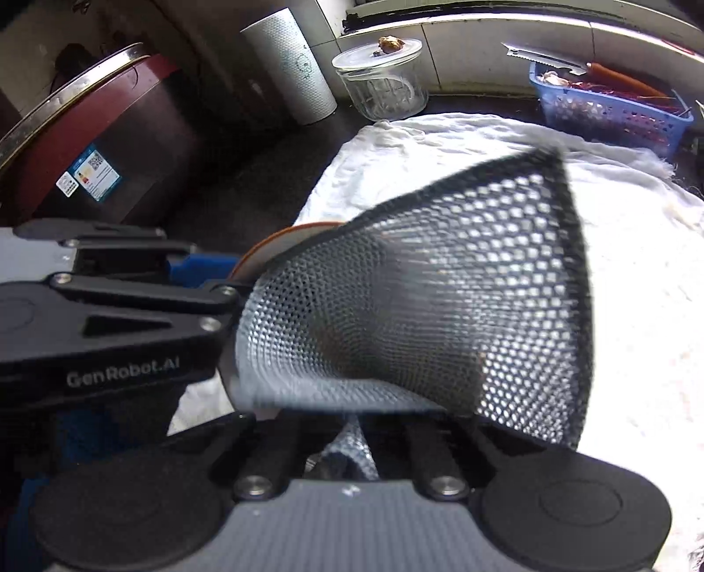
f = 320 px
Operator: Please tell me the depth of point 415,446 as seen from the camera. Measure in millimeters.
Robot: 69 mm
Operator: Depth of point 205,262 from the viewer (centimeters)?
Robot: 13.6 cm
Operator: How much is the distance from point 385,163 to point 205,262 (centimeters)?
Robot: 20.8 cm
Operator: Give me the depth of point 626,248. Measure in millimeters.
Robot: 154 mm
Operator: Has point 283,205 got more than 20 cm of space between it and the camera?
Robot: yep
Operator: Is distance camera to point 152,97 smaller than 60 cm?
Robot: yep
